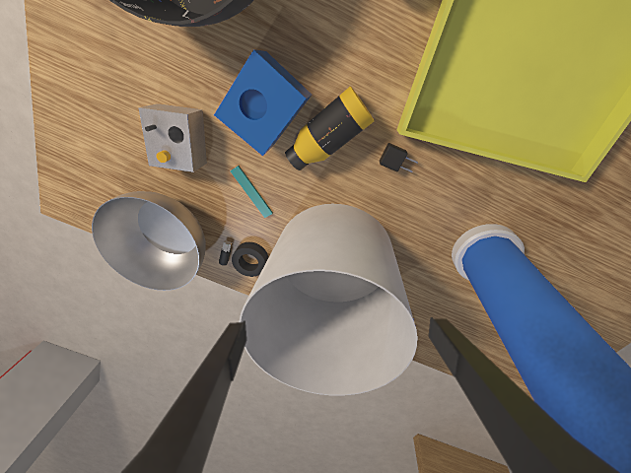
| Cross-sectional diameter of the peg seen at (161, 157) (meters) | 0.013 |
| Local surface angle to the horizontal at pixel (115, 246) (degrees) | 75 |
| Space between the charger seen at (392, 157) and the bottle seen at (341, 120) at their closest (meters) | 0.036 |
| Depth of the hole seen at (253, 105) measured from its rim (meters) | 0.009 |
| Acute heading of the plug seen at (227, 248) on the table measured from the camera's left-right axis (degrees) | 70 |
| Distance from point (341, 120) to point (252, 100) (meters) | 0.100 |
